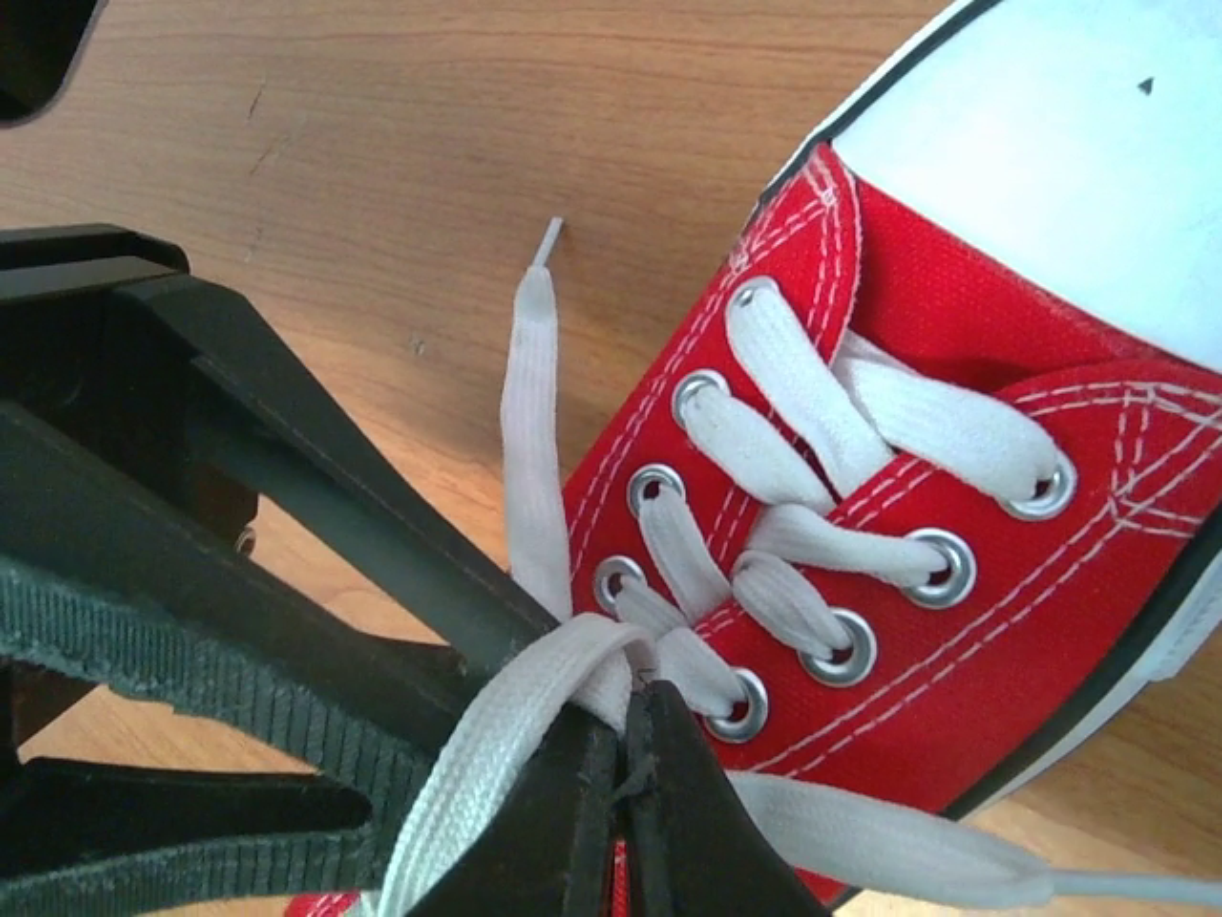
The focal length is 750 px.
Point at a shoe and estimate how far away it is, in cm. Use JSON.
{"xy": [902, 497], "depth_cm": 9.7}
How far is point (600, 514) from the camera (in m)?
0.12
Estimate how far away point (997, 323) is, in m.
0.10
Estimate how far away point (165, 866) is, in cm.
7.8
